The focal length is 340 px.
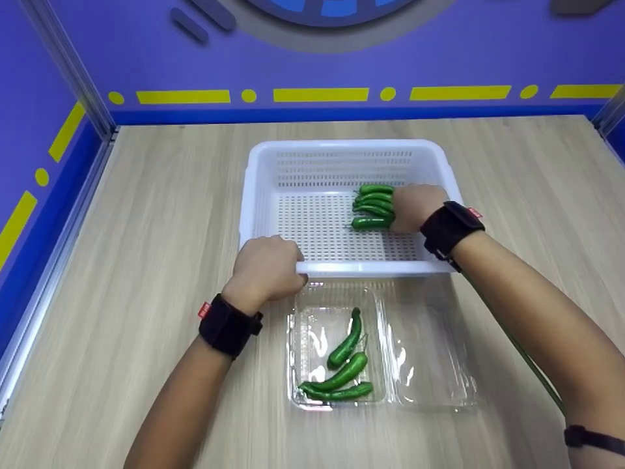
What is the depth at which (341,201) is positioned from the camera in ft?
2.243

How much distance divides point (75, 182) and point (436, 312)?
788 mm

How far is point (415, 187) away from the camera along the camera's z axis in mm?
561

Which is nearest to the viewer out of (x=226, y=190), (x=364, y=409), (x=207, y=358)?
(x=207, y=358)

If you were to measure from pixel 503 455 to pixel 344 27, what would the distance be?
74.9cm

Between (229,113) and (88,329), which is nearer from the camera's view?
(88,329)

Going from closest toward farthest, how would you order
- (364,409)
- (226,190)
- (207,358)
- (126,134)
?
1. (207,358)
2. (364,409)
3. (226,190)
4. (126,134)

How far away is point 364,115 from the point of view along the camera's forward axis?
2.725 feet

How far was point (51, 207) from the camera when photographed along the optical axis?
0.660 meters

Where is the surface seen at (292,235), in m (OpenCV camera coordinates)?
(-0.038, 0.003, 0.644)

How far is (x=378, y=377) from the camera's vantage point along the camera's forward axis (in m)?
0.509

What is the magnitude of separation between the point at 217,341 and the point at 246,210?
0.222 m

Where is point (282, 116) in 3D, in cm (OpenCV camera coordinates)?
(-7.4, -28.4, 82.5)

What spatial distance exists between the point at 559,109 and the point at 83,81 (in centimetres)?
108.2

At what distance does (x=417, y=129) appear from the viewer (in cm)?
82.5

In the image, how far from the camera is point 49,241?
2.160ft

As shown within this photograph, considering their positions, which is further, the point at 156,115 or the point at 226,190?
the point at 156,115

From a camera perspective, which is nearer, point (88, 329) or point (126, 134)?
point (88, 329)

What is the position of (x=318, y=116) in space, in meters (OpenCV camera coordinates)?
(0.014, -0.283, 0.821)

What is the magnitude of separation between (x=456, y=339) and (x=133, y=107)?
84.0 cm

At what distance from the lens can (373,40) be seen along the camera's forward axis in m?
0.713

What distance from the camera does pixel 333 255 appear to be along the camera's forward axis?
0.621 m

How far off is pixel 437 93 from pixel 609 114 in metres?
0.417
